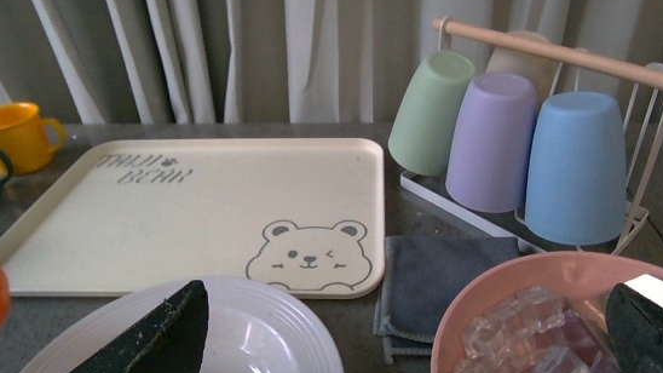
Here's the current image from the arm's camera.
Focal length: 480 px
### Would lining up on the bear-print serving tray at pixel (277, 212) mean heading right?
nope

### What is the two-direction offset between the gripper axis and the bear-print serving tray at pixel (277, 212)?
left by 10.6 cm, down by 21.1 cm

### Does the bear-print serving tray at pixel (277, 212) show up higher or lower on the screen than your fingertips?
higher

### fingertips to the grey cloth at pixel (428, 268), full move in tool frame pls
right by 4.5 cm, down by 20.5 cm, forward by 25.9 cm

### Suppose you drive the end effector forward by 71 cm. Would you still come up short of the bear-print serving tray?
nope

